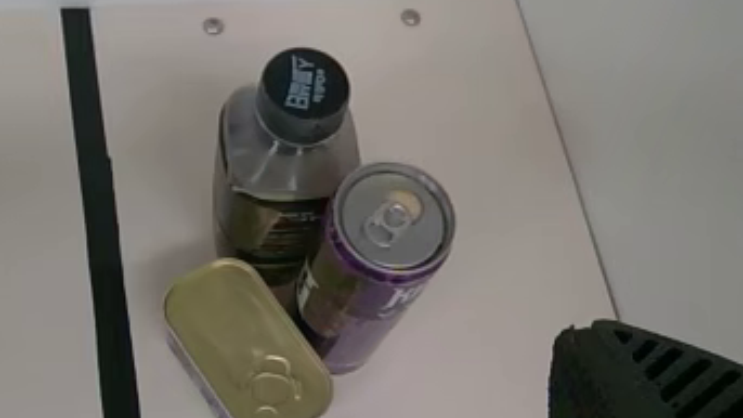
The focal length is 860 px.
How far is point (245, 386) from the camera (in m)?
0.44
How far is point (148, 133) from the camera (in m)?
0.53
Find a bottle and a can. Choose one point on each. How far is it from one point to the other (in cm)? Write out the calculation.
Bottle: at (289, 144), depth ≈ 37.9 cm
Can: at (390, 219), depth ≈ 36.9 cm
Difference in the image plane ≈ 5.6 cm
Depth difference = 37.9 − 36.9 = 1.0 cm
Total distance = √(difference in the image plane² + depth difference²) = √(5.6² + 1.0²) = 5.7 cm
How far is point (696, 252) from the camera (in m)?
0.47
